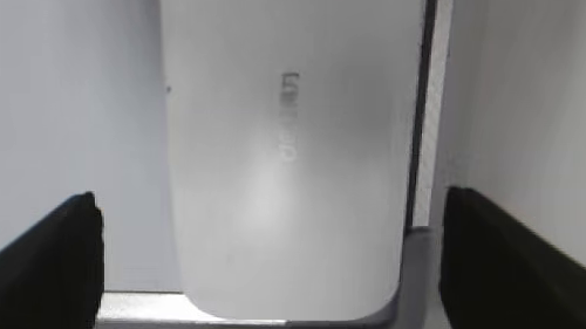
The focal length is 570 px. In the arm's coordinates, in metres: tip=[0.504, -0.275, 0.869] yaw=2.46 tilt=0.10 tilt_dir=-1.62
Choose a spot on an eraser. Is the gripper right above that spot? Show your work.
Eraser: pixel (292, 75)
Where the gripper would land: (275, 160)
Gap right in the image: about 0.005 m
Gap up in the image: about 0.023 m
Image right, in the arm's axes = (cos(yaw), sin(yaw)) = (cos(2.46), sin(2.46)) = (-0.777, 0.630)
Image up, in the arm's axes = (-sin(yaw), cos(yaw)) = (-0.630, -0.777)
Move = gap right * image right + gap up * image up = 0.005 * (-0.777, 0.630) + 0.023 * (-0.630, -0.777) = (-0.018, -0.015) m
New position = tip + move = (0.504, -0.275) + (-0.018, -0.015) = (0.486, -0.290) m
Length of the move = sqrt((-0.018)^2 + (-0.015)^2) = 0.023 m
Lined up (within 0.02 m)? 0.023 >= 0.02, so no
